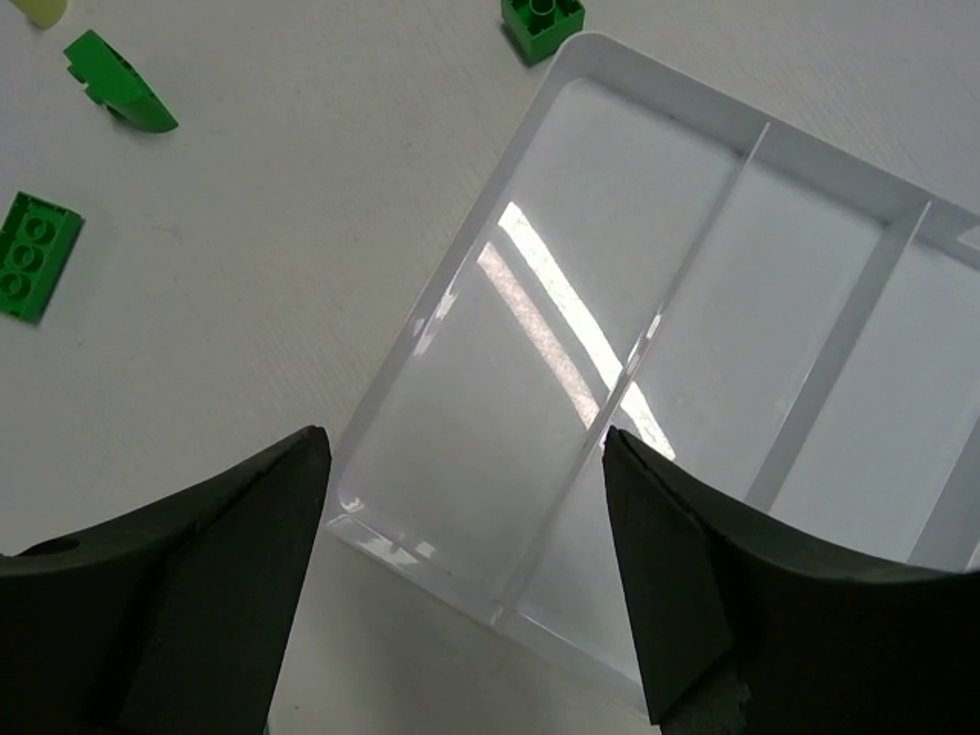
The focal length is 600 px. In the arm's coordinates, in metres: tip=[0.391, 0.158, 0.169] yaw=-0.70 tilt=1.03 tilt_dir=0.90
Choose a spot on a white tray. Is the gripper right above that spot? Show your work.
White tray: pixel (671, 268)
Where the gripper would land: (489, 451)
Error right in the picture ≈ 0.090 m
Error up in the picture ≈ 0.093 m
Picture right, in the arm's axes = (cos(yaw), sin(yaw)) = (cos(-0.70), sin(-0.70)) = (0.765, -0.644)
Picture up, in the arm's axes = (-sin(yaw), cos(yaw)) = (0.644, 0.765)
Move = error right · picture right + error up · picture up = 0.090 · (0.765, -0.644) + 0.093 · (0.644, 0.765) = (0.129, 0.013) m
Goal = tip + move = (0.391, 0.158) + (0.129, 0.013) = (0.520, 0.171) m
Distance to move = √(0.129² + 0.013²) = 0.130 m
Lined up (within 0.02 m)? 0.130 ≥ 0.02, so no
